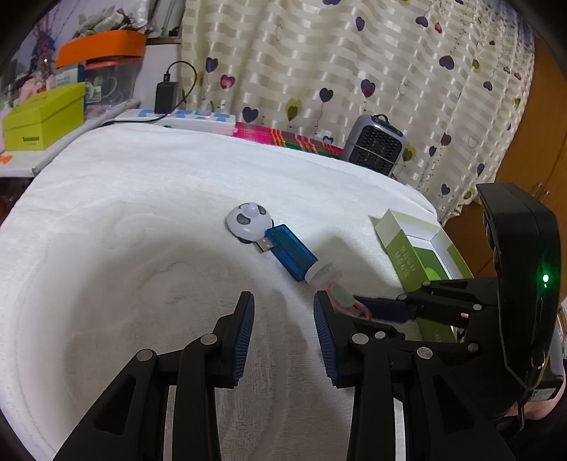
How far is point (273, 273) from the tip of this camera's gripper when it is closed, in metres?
0.051

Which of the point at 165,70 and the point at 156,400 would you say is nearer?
the point at 156,400

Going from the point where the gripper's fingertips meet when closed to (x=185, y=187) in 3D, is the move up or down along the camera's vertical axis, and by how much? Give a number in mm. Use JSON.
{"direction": "up", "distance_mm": 92}

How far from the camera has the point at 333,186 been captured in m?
0.316

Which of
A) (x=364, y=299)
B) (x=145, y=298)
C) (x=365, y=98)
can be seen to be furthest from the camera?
(x=365, y=98)

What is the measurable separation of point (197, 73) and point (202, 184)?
0.485 m

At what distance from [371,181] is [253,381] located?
0.389m

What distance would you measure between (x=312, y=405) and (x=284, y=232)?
0.474 feet

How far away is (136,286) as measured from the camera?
0.423 feet

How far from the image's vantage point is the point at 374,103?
0.588 metres

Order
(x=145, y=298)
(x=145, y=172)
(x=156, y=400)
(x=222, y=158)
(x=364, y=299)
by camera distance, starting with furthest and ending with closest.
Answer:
1. (x=222, y=158)
2. (x=145, y=172)
3. (x=364, y=299)
4. (x=145, y=298)
5. (x=156, y=400)

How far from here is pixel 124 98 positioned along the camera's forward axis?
43.9cm

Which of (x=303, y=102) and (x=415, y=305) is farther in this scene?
(x=303, y=102)

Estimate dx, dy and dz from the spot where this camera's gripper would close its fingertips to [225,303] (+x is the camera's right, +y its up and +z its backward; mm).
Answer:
(-40, -10, -17)

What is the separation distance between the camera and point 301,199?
10.66 inches

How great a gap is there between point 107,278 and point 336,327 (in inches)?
6.18

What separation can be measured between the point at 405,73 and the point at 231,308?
2.693 feet

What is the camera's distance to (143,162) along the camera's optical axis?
22.0cm

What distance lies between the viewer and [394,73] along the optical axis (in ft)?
1.602

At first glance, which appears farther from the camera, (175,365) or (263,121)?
(263,121)

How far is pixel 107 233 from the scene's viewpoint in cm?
14.5

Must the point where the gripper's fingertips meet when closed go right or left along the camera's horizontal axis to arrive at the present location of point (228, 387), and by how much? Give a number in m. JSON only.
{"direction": "left", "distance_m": 0.020}

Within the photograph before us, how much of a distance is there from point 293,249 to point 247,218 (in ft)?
0.162

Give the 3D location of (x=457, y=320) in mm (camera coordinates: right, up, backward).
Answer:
(125, -57, -110)

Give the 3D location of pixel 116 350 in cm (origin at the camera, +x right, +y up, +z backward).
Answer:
(-10.4, -6.9, -9.4)

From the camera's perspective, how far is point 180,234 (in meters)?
0.173

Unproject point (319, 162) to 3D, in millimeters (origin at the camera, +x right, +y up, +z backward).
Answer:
(65, 137, -364)
